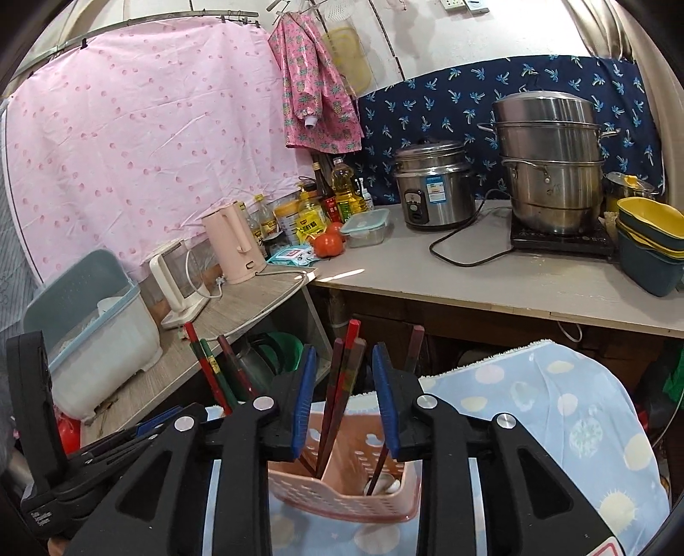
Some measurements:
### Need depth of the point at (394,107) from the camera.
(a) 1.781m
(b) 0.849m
b

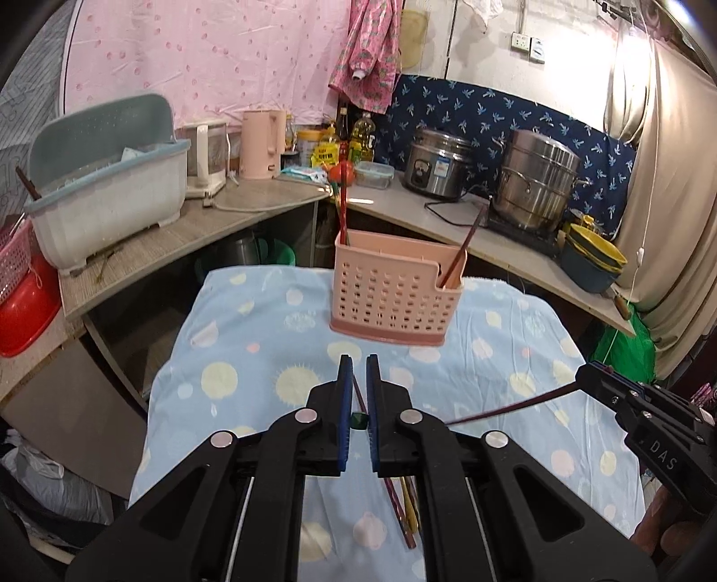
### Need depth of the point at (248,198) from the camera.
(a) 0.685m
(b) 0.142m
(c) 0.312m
a

